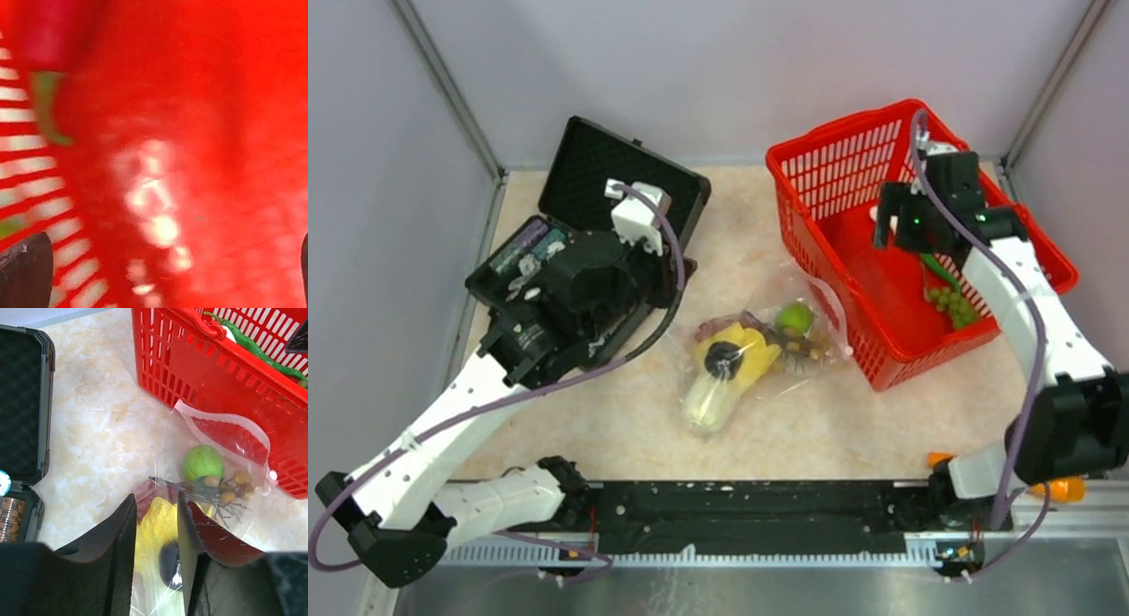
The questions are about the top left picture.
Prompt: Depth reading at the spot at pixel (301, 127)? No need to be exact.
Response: 32 centimetres

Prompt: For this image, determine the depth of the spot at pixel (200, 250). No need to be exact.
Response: 34 centimetres

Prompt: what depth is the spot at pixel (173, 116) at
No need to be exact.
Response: 34 centimetres

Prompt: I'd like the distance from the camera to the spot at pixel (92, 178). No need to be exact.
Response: 35 centimetres

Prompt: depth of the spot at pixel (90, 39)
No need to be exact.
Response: 34 centimetres

